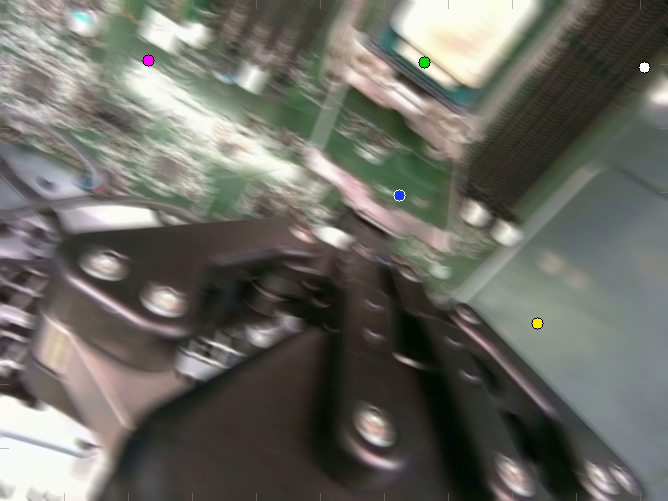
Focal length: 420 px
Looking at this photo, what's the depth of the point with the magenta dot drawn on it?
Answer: ~0.165 metres
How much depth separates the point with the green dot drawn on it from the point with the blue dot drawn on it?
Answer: ~0.039 metres
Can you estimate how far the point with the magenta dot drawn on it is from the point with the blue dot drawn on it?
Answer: ~0.124 metres
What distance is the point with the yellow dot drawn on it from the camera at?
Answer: ~0.180 metres
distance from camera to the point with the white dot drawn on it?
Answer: ~0.173 metres
